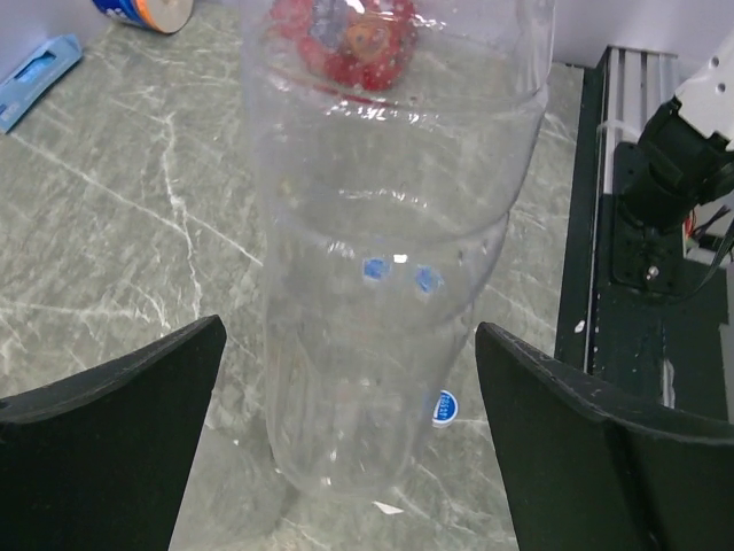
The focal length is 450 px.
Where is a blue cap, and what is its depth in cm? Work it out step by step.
Position in the image: (447, 408)
Endpoints: (440, 425), (452, 394)
Span in pixels = √((452 − 440)² + (425 − 394)²) = 33 px
True span ≈ 2.9 cm
Depth = focal length × true span / span in pixels = 450 × 2.9 / 33 = 39.5 cm
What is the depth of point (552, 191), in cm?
51.0
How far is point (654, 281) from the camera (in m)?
0.444
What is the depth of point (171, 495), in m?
0.110
